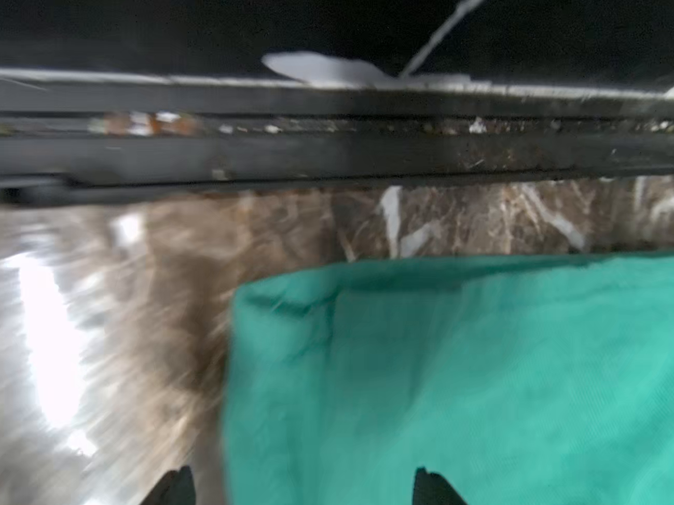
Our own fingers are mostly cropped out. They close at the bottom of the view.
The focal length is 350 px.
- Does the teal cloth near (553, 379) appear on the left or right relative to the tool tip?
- right
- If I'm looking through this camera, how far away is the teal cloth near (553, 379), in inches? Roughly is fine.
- 6 in
